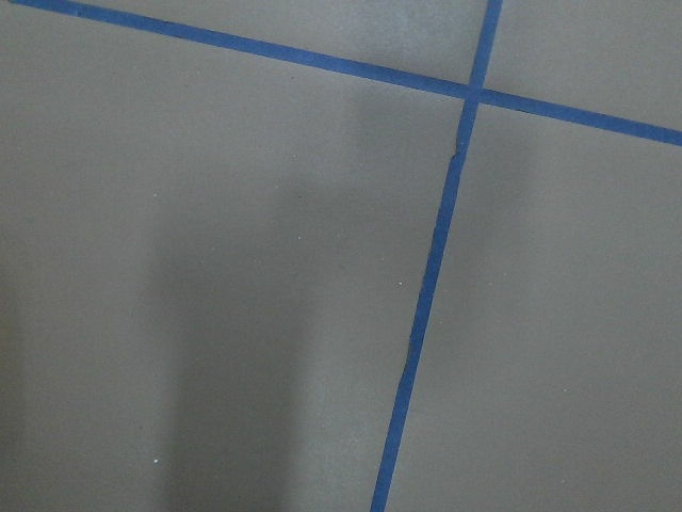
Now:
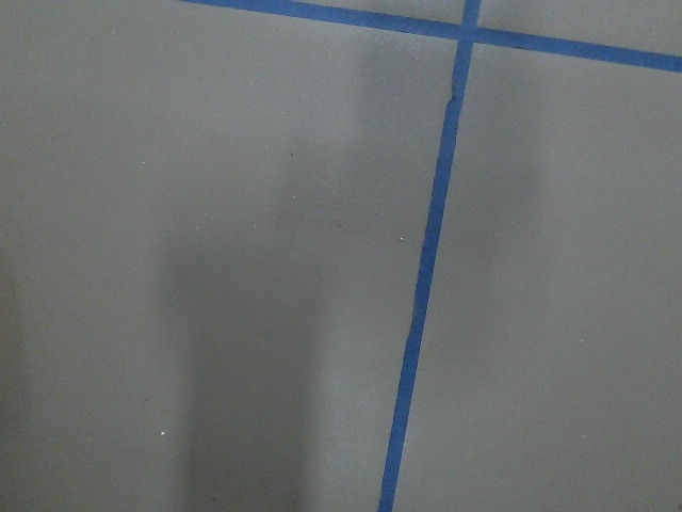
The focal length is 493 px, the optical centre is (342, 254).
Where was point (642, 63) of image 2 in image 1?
[634, 132]
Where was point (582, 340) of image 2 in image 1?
[566, 390]
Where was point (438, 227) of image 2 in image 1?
[435, 275]
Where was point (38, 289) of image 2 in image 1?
[40, 312]
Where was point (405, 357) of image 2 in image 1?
[397, 398]
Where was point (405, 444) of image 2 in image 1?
[392, 482]
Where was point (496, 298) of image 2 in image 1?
[487, 345]
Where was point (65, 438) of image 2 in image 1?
[56, 461]
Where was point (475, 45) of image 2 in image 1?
[481, 105]
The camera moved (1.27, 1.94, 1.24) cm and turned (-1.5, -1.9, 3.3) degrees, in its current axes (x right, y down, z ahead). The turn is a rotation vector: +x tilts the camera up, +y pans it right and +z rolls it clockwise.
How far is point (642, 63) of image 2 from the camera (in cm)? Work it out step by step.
In image 1: (634, 132)
Lens distortion: small
Without the rotation = (634, 132) rotated by (1.5, 1.9, -3.3) degrees = (651, 98)
Shift in y = 98 − 63 = 35 px
Pixels from centre = 98 − 254 = -156 px
Depth = (focal length × move down − pixels from centre × move ahead) / shift = (493 × 1.94 − (-156) × 1.24) / 35 = (956.42 − (-193.44)) / 35 = 1149.86 / 35 = 32.9 cm
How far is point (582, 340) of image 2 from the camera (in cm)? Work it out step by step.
In image 1: (566, 390)
Lens distortion: small
Without the rotation = (566, 390) rotated by (1.5, 1.9, -3.3) degrees = (592, 365)
Shift in y = 365 − 340 = 25 px
Pixels from centre = 365 − 254 = 111 px
Depth = (focal length × move down − pixels from centre × move ahead) / shift = (493 × 1.94 − 111 × 1.24) / 25 = (956.42 − 137.64) / 25 = 818.78 / 25 = 32.8 cm
